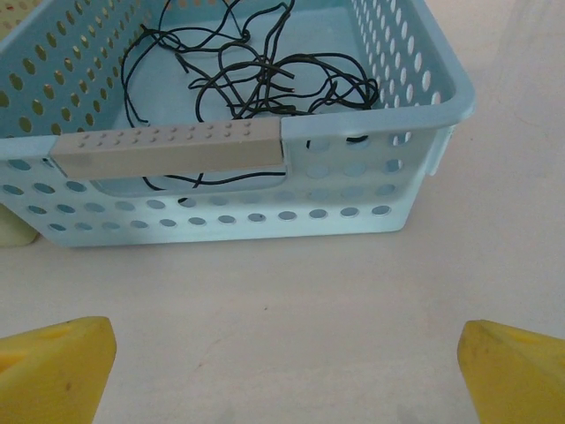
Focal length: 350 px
Before approaching the blue basket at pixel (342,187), the arm must first move 23 mm to the right and 17 mm up.
